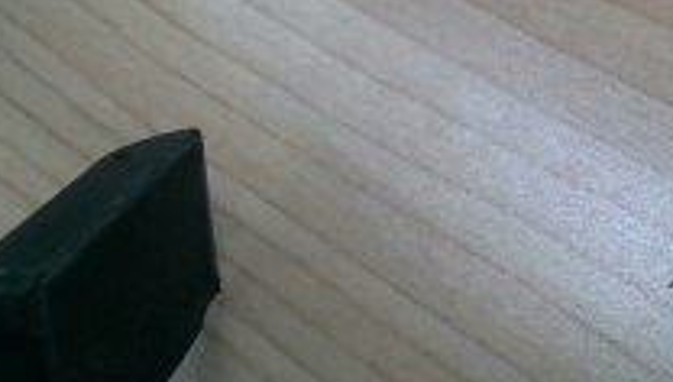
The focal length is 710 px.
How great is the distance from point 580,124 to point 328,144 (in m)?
0.040

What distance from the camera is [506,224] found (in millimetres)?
103

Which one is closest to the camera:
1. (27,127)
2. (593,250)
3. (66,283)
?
(66,283)

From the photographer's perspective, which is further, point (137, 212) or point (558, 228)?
point (558, 228)

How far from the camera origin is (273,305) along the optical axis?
0.109 meters

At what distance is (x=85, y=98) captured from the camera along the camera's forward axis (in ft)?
0.405

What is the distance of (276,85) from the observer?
0.383 ft

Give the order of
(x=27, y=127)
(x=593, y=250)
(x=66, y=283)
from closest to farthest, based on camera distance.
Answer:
(x=66, y=283)
(x=593, y=250)
(x=27, y=127)

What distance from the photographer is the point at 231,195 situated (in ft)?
0.374

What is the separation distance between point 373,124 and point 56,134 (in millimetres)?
52

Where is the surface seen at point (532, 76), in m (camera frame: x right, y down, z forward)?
(0.031, -0.018, 0.108)

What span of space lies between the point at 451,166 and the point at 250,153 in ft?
0.105

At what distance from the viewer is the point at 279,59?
118 millimetres

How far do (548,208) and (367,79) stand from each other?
3.6cm

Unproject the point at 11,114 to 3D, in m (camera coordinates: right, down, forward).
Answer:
(-0.053, -0.013, 0.126)

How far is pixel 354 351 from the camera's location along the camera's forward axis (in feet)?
0.342

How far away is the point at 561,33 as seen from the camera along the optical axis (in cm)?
10.8

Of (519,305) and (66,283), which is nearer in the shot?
(66,283)

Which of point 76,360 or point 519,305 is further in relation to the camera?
point 519,305

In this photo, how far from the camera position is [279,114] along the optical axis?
115 millimetres

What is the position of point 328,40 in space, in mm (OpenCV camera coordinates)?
(-1, -25, 117)

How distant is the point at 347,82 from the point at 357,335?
0.129ft

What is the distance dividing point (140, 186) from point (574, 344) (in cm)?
6.1
